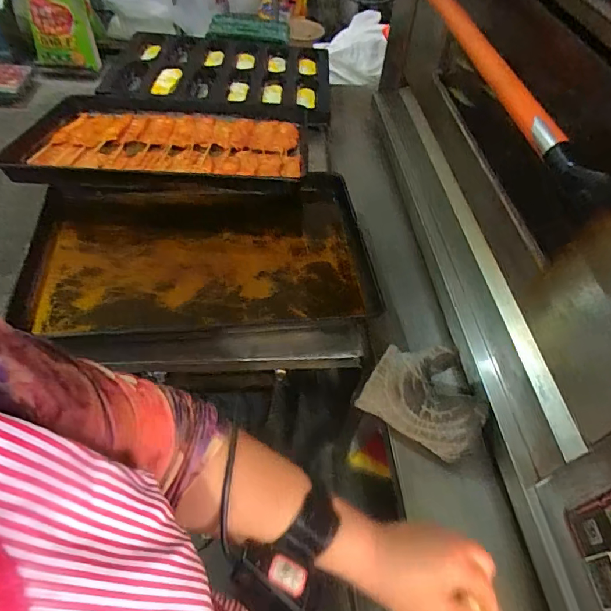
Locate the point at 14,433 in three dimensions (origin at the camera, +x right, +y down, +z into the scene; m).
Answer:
(-0.121, 0.053, 0.187)

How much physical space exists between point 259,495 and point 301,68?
4.443 feet

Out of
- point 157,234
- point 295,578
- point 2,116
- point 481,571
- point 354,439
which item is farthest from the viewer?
point 2,116

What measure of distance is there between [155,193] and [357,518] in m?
0.789

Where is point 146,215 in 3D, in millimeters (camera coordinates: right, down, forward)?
(-351, -199, 992)

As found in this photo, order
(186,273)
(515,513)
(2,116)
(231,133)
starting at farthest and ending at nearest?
1. (2,116)
2. (231,133)
3. (186,273)
4. (515,513)

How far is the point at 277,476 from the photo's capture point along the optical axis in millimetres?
377

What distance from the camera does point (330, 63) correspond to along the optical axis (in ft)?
4.918

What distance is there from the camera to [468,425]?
2.131 feet

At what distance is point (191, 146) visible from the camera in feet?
3.340

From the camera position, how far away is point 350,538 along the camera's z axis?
1.214 ft

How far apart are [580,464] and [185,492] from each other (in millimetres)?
451

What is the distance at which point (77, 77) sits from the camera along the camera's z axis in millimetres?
2429

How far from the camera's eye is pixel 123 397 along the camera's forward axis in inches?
12.14

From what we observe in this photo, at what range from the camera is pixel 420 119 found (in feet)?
3.701

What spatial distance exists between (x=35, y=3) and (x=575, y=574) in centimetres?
285.1

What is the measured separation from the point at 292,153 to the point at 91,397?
34.95 inches

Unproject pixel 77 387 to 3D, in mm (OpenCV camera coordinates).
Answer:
(-137, 49, 269)

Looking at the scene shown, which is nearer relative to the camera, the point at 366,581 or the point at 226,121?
the point at 366,581

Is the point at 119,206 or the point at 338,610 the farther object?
the point at 338,610

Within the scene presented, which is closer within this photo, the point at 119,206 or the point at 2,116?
the point at 119,206

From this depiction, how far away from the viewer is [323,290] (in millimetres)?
843

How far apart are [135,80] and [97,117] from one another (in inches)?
7.67
